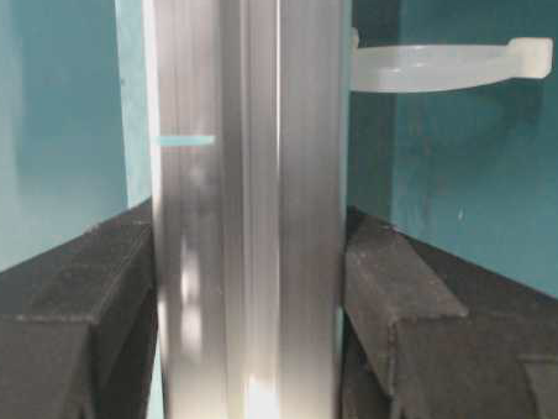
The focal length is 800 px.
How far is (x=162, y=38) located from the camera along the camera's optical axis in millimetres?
115

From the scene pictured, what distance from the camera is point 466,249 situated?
191 millimetres

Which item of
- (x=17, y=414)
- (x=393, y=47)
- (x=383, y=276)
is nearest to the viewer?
(x=17, y=414)

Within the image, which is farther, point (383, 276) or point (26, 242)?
point (26, 242)

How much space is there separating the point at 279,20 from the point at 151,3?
0.061ft

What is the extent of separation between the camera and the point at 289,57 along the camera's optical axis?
4.61 inches

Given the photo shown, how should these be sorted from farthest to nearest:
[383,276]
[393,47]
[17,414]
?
1. [393,47]
2. [383,276]
3. [17,414]

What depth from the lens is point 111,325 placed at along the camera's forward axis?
0.332 ft

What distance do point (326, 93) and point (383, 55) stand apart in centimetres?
4.9

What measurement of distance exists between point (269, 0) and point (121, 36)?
5.8 cm

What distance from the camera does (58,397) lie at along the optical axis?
0.263 feet

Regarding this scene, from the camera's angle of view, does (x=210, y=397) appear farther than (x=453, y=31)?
No

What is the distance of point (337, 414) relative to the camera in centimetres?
13.7

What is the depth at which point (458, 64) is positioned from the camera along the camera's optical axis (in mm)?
165

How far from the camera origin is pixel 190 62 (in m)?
0.12

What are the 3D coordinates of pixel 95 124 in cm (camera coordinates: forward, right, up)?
(17.0, -4.0, 1.8)

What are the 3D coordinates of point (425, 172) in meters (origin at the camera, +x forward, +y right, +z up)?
(0.183, 0.033, 0.008)

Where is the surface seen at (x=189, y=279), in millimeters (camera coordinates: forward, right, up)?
(127, -14, -11)

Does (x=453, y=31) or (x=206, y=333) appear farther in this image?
(x=453, y=31)

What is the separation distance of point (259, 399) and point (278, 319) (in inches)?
0.59

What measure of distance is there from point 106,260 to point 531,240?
0.377 ft

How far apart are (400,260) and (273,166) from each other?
24 millimetres

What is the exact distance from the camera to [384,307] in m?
0.10
